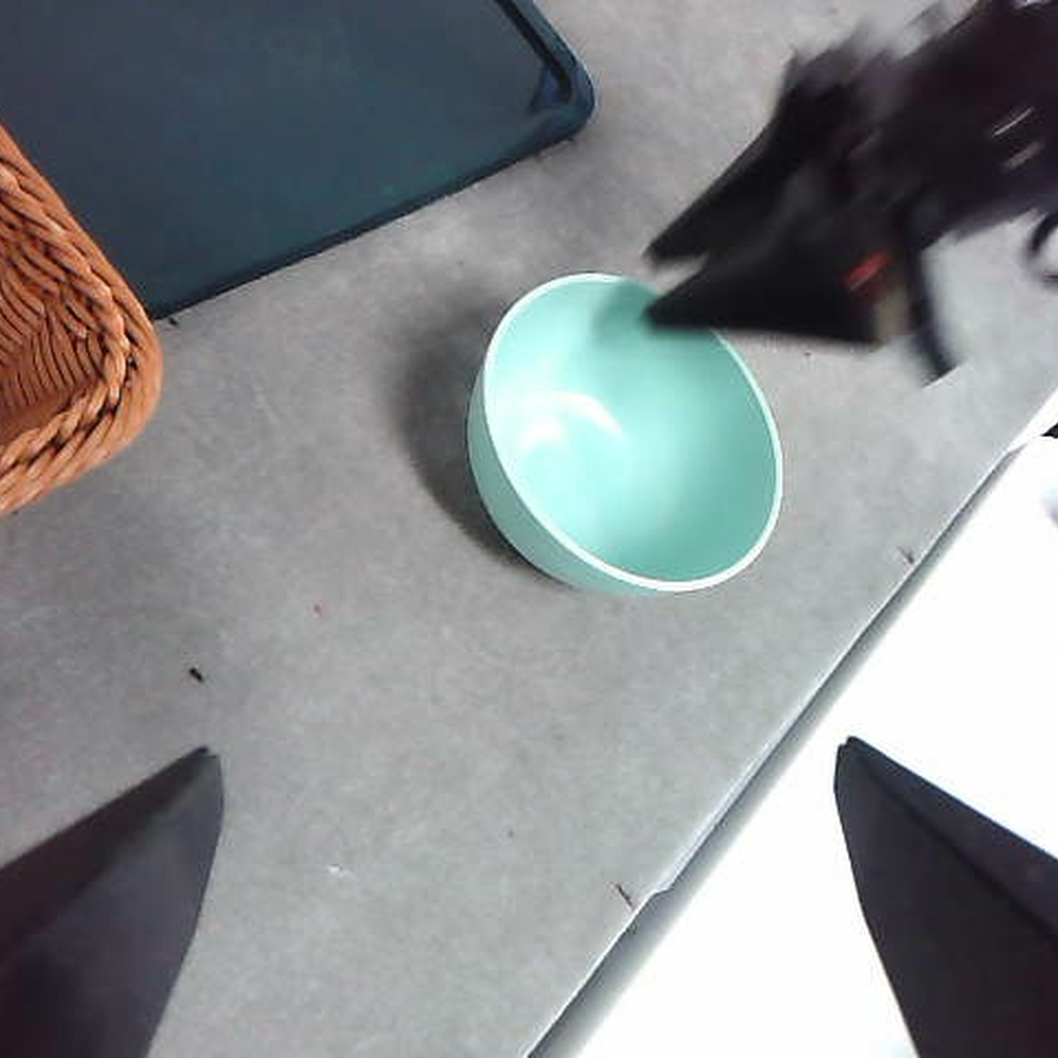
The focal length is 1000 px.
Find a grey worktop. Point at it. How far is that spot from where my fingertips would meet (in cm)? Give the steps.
Where the fingertips would meet: pixel (540, 770), depth ≈ 12.3 cm
Grey worktop: pixel (342, 730), depth ≈ 31.7 cm
Ahead = object depth − fingertip depth = 31.7 − 12.3 = 19.4 cm
Right of the fingertips ≈ -6.1 cm
Down from the fingertips ≈ 3.4 cm
Straight-line distance = √(ahead² + right² + down²) = √(19.4² + (-6.1)² + 3.4²) = 20.6 cm
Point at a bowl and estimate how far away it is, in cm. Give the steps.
Pixel: (616, 497)
Edges: (466, 434), (776, 434)
Size in pixels = 776 − 466 = 310 px
True size ≈ 11.6 cm
Distance = focal length × true size ÷ size in pixels = 1000 × 11.6 ÷ 310 = 37.4 cm
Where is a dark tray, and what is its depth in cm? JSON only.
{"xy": [254, 113], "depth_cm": 38.3}
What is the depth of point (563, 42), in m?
0.471
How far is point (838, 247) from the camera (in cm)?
31.7
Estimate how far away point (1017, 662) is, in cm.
47.0
